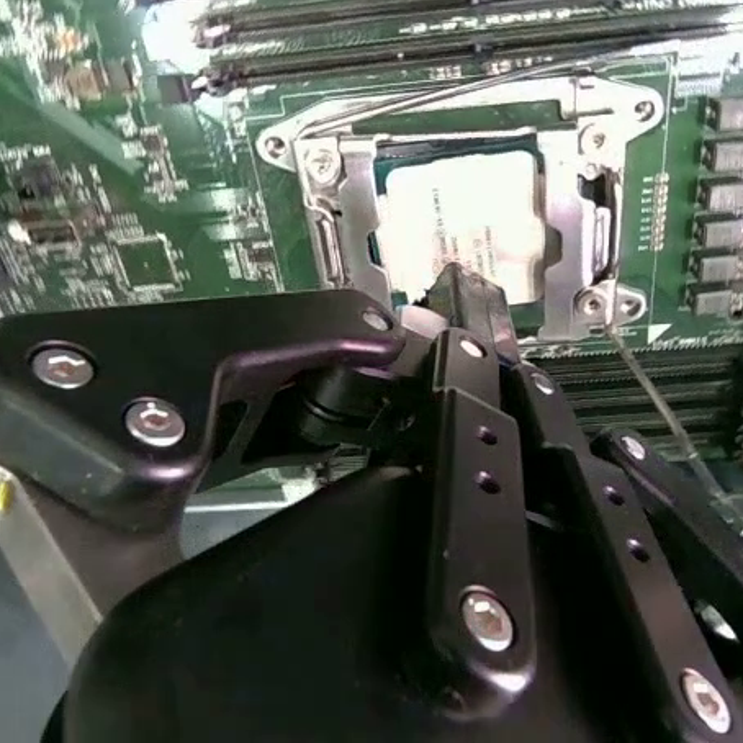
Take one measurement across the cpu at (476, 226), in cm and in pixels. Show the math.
Real size ≈ 4.4 cm
Edges: (378, 226), (544, 226)
Size in pixels = 544 − 378 = 166 px
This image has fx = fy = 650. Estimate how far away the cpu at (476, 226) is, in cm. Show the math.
Distance from the camera = focal length × real size / size in pixels = 650 × 4.4 / 166 = 17.2 cm
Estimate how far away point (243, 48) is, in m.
0.155
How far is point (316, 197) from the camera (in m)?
0.174
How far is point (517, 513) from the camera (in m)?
0.082
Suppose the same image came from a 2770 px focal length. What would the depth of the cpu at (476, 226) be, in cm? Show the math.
Distance from the camera = focal length × real size / size in pixels = 2770 × 4.4 / 166 = 73.4 cm
